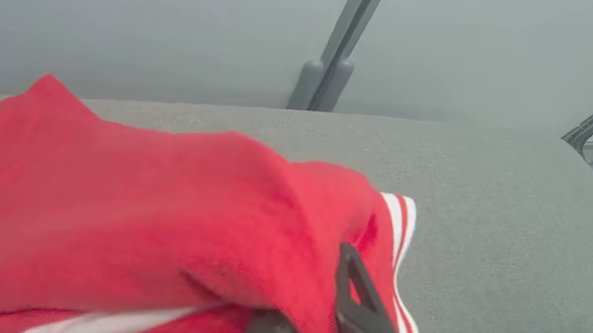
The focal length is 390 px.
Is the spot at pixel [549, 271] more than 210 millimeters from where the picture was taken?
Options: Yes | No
Yes
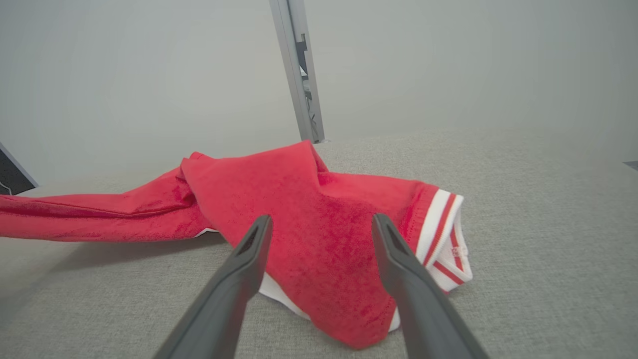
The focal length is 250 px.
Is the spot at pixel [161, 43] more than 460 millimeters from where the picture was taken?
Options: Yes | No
Yes
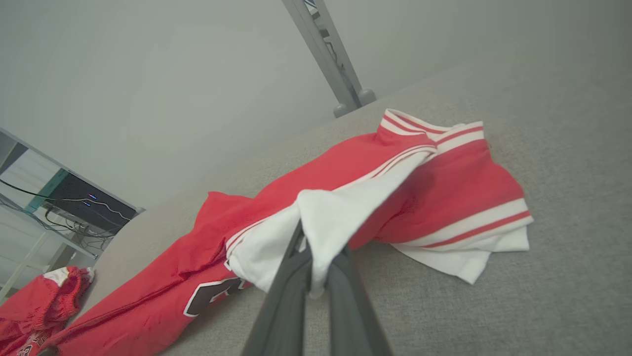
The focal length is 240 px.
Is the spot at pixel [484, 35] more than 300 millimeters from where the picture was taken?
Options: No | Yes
Yes
